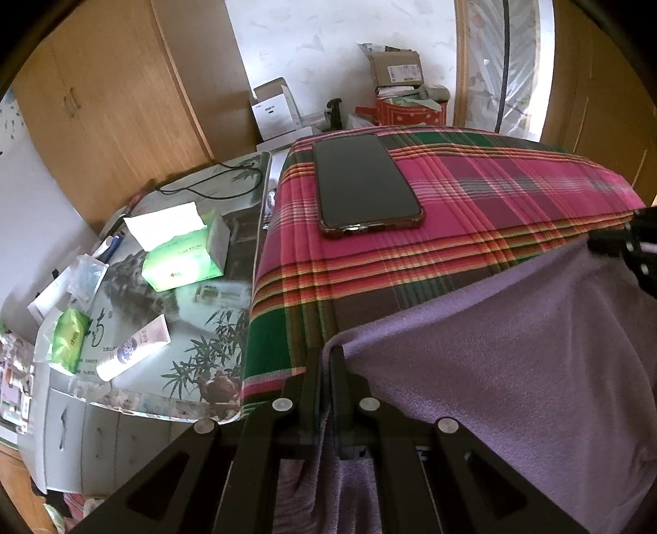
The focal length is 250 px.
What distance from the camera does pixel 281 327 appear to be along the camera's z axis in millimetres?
142

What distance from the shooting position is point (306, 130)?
2.982ft

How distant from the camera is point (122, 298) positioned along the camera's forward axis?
14.44 inches

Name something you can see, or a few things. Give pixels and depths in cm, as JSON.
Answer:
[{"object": "dark phone", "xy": [364, 187], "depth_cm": 19.4}, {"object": "purple garment", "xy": [513, 349], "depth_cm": 10.6}, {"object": "cluttered side table", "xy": [197, 328], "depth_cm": 30.5}]

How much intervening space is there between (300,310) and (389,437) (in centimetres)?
9.6

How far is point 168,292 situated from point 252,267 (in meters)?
0.155

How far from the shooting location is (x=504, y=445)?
0.081 m

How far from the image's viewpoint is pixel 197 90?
1.616ft

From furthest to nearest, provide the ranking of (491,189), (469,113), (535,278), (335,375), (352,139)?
(469,113) > (352,139) > (491,189) > (535,278) > (335,375)

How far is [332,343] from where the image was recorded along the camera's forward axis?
0.412 ft

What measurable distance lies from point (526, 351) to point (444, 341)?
0.170ft

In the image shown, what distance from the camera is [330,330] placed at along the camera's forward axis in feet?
0.452

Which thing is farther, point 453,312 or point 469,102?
point 469,102

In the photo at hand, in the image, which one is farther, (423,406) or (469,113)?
(469,113)

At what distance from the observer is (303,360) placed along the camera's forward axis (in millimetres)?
131

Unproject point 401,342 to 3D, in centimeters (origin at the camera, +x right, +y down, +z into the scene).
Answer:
(4.0, 2.8, 12.5)

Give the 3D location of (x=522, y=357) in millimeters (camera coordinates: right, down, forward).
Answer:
(107, 37, 102)

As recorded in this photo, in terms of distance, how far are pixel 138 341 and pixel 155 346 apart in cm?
3.2
